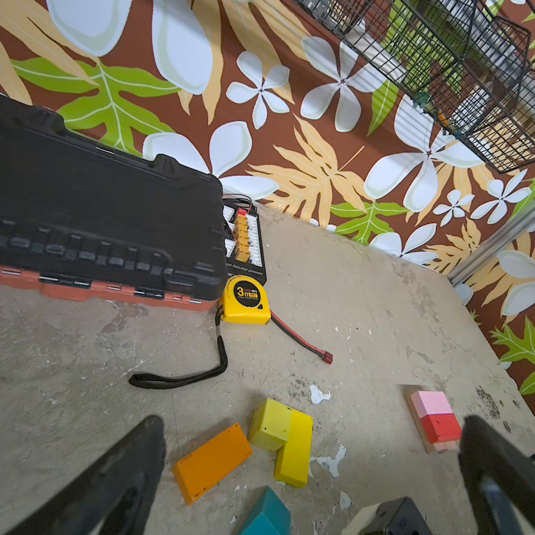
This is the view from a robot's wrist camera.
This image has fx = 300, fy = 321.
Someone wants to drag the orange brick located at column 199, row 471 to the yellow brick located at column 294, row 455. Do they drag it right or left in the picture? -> right
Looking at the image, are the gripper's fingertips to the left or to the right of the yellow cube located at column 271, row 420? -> right
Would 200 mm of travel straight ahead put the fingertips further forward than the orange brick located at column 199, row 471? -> yes
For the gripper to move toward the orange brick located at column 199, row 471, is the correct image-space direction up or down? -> down
